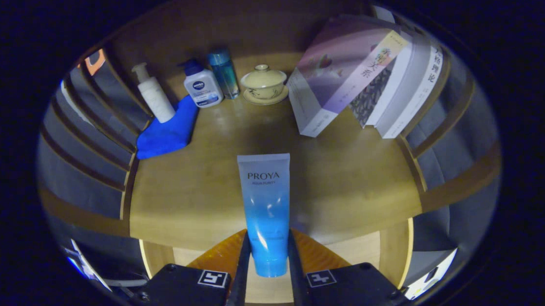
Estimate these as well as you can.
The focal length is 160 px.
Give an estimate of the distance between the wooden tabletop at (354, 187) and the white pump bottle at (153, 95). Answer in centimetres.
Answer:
41.6 cm
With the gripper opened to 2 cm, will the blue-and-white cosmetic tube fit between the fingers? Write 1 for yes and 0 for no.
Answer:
0
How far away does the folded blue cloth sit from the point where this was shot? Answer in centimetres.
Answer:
25.3 cm
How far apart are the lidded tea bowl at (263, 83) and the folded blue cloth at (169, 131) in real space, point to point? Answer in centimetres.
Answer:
20.5 cm
